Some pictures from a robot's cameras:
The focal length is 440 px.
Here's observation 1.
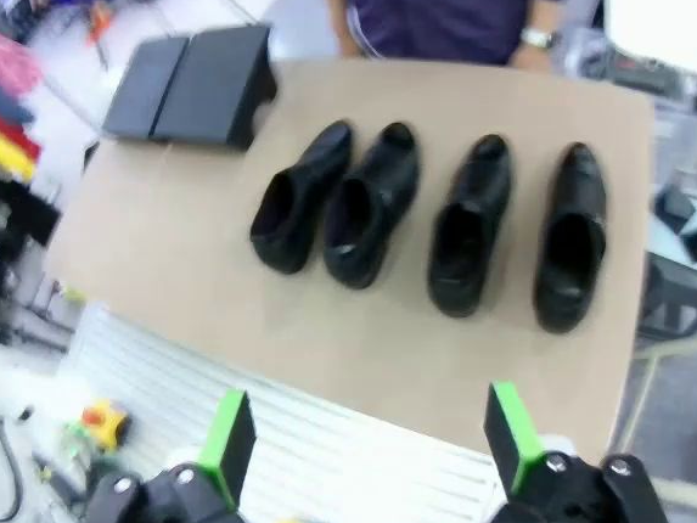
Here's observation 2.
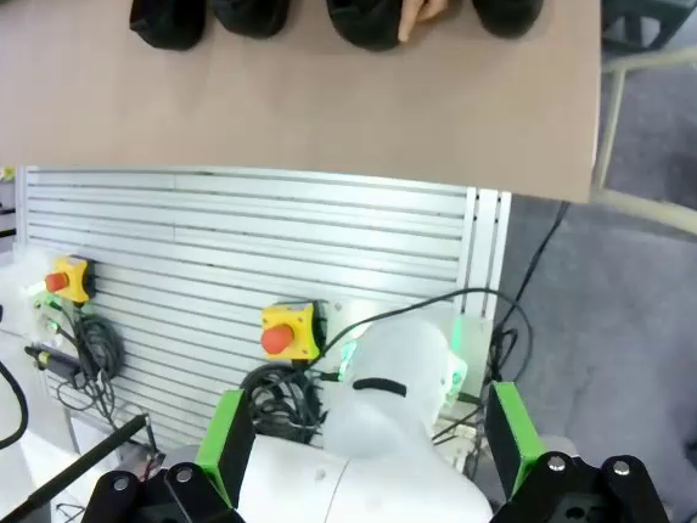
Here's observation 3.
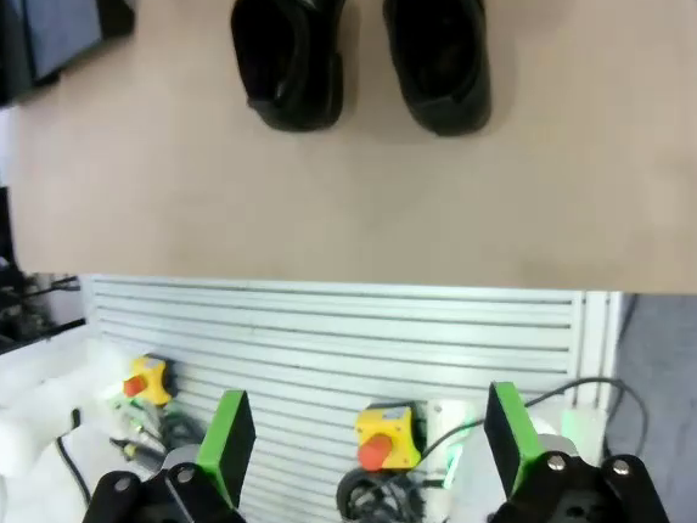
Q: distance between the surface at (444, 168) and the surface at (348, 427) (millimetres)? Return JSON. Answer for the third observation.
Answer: {"value_mm": 440}
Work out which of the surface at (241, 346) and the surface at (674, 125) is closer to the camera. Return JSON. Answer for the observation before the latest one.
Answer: {"value": "surface at (241, 346)"}
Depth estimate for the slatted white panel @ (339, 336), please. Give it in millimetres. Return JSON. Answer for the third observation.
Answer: {"value_mm": 631}
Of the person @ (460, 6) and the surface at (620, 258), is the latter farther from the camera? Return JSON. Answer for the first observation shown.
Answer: {"value": false}
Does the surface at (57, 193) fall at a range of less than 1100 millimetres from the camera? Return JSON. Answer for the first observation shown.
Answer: {"value": false}
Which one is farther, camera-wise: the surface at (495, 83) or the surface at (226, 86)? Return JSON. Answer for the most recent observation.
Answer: {"value": "surface at (226, 86)"}
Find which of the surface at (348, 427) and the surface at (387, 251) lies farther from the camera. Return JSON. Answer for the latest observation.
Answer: {"value": "surface at (348, 427)"}
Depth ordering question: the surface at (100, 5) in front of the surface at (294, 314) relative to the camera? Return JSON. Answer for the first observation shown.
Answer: {"value": false}
